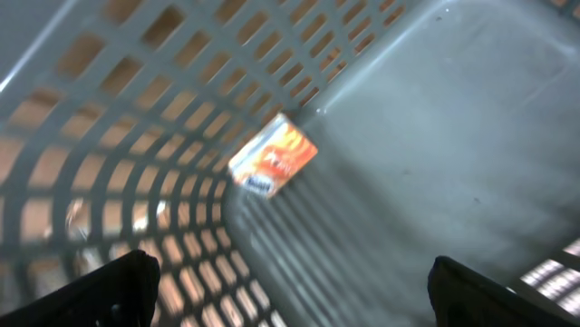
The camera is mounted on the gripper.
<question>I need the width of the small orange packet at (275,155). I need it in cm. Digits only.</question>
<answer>7.5</answer>
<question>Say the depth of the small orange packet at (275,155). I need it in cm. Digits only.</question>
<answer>27.7</answer>
